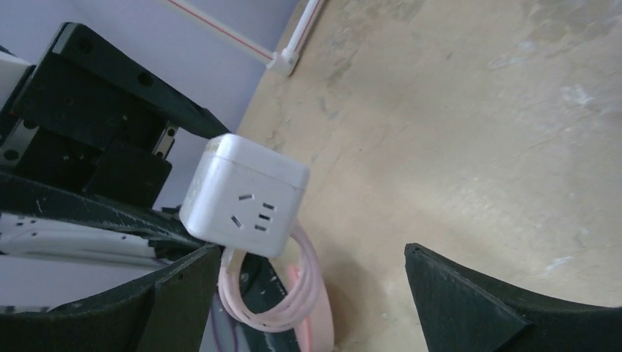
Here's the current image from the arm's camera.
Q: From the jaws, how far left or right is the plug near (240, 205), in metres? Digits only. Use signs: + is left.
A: 0.038
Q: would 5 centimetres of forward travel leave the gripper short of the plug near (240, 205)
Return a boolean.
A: false
